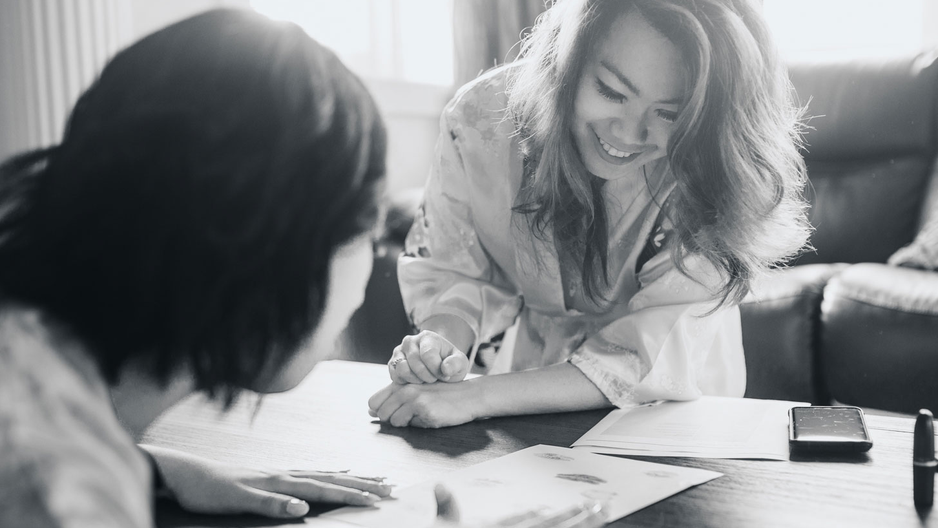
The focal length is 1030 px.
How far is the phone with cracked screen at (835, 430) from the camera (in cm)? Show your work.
Edges: (789, 432), (869, 433)
Physical size ≈ 8.1 cm
Size in pixels = sqrt((869 - 789)^2 + (433 - 432)^2) = 80 px
Depth = focal length * physical size / size in pixels = 1030 * 8.1 / 80 = 104.3 cm
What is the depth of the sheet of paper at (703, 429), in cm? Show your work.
Edges: (575, 441), (789, 449)
Physical size ≈ 23.4 cm
Size in pixels = sqrt((789 - 575)^2 + (449 - 441)^2) = 214 px
Depth = focal length * physical size / size in pixels = 1030 * 23.4 / 214 = 112.6 cm
